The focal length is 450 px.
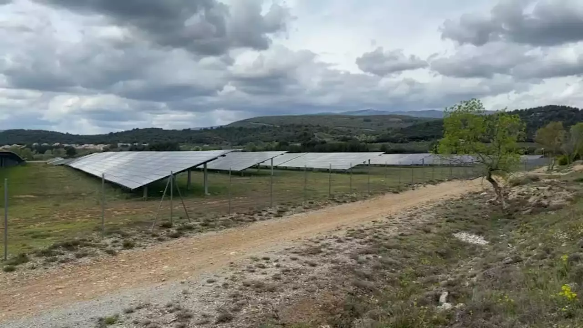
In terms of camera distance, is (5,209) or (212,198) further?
(212,198)

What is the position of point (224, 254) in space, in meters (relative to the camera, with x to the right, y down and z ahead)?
(-1.73, 2.35, 11.62)

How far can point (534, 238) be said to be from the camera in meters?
12.2

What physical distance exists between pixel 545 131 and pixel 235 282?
56.0 metres

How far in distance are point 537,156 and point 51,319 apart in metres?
71.1

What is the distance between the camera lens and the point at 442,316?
698 centimetres

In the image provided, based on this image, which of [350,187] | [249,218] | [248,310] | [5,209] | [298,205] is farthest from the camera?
[350,187]

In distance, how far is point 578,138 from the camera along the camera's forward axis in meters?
46.3

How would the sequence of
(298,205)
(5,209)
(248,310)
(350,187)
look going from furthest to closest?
1. (350,187)
2. (298,205)
3. (5,209)
4. (248,310)

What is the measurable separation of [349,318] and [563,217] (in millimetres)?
10147

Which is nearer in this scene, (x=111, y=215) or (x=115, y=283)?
(x=115, y=283)

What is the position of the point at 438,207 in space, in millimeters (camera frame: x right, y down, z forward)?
(6927, 2030, 21141)

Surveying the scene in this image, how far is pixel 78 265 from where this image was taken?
35.0 ft

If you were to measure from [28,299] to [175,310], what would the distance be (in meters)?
2.85

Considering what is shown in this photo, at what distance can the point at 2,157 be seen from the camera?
60000 mm

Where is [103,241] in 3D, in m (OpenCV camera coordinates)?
(-5.52, 2.28, 13.15)

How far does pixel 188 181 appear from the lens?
29875mm

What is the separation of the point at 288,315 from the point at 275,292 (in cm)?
94

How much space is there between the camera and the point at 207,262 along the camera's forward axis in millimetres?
10883

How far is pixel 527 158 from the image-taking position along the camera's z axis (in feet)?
184

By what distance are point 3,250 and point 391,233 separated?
11.2 meters

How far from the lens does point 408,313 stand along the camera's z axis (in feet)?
23.8

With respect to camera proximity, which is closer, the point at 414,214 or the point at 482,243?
the point at 482,243
